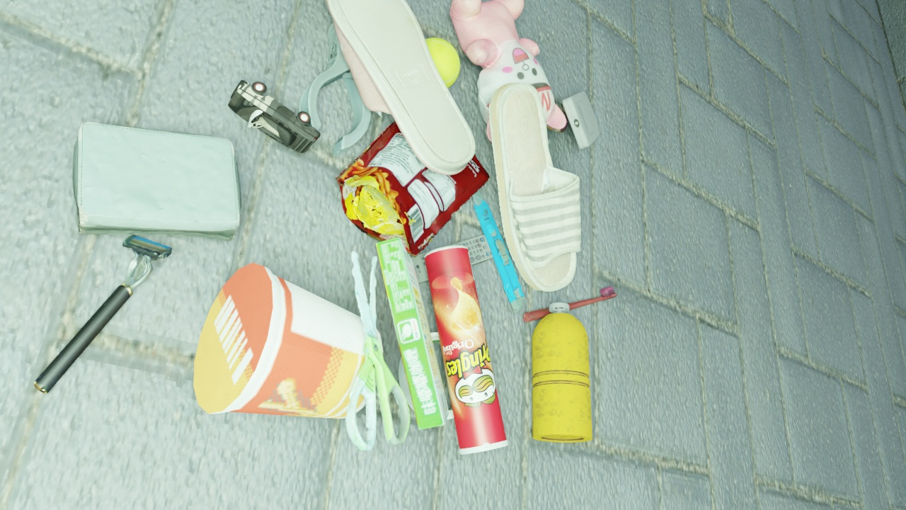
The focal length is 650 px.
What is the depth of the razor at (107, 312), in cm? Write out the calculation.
Opposite edges: (160, 243), (34, 385)
Actual span across the line of sight ≈ 15.4 cm
Apparent span = √((160 − 34)² + (385 − 243)²) = 190 px
Depth = focal length × actual span ÷ apparent span = 650 × 15.4 ÷ 190 = 52.7 cm
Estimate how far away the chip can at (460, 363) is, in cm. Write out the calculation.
Opposite edges: (445, 247), (484, 451)
Actual span across the line of sight ≈ 22.2 cm
Apparent span = √((484 − 445)² + (451 − 247)²) = 208 px
Depth = focal length × actual span ÷ apparent span = 650 × 22.2 ÷ 208 = 69.4 cm
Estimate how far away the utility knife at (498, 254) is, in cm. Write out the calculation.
Opposite edges: (477, 198), (519, 310)
Actual span across the line of sight ≈ 15.2 cm
Apparent span = √((519 − 477)² + (310 − 198)²) = 120 px
Depth = focal length × actual span ÷ apparent span = 650 × 15.2 ÷ 120 = 82.3 cm
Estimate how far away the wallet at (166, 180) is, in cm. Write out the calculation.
Opposite edges: (74, 177), (239, 184)
Actual span across the line of sight ≈ 14.4 cm
Apparent span = √((239 − 74)² + (184 − 177)²) = 165 px
Depth = focal length × actual span ÷ apparent span = 650 × 14.4 ÷ 165 = 56.7 cm
